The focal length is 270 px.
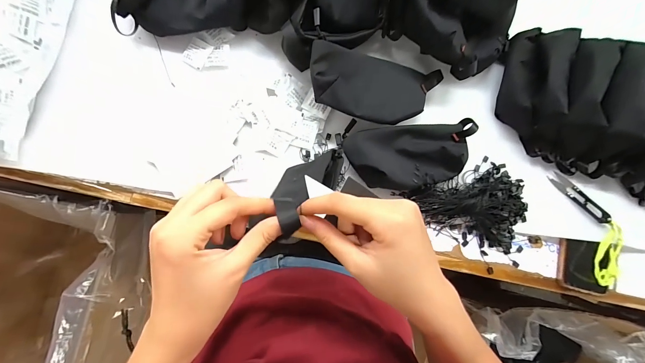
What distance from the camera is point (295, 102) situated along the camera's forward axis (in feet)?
1.367

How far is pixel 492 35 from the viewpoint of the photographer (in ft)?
1.476

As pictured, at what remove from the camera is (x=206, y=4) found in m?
0.389

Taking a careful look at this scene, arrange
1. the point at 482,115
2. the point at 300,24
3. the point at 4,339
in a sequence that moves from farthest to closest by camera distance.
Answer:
the point at 4,339
the point at 482,115
the point at 300,24

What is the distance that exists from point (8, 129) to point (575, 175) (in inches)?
31.96

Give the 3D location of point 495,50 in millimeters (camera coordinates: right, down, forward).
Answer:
(265, -201, 420)

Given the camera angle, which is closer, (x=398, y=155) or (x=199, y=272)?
(x=199, y=272)

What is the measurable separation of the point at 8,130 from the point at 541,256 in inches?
30.51

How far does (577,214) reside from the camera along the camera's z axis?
17.02 inches

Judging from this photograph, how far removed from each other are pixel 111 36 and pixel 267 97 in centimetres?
25.1

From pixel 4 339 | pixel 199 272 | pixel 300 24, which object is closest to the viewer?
pixel 199 272

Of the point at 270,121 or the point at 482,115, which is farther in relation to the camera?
the point at 482,115

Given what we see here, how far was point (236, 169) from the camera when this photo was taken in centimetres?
40.0

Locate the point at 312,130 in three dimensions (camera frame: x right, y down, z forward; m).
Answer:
(-0.015, -0.078, 0.418)

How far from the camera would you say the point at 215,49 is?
1.409 ft

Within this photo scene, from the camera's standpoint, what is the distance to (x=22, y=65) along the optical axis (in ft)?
1.194

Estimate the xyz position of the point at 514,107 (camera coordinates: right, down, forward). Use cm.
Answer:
(29.7, -11.4, 42.3)

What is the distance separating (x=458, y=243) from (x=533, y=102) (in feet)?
0.781

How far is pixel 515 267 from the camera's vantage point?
1.394 ft

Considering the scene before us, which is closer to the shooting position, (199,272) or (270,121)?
(199,272)

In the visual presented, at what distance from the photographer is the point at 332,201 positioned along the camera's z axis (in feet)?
0.652

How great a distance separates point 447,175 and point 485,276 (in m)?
0.166

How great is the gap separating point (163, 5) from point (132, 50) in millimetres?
84
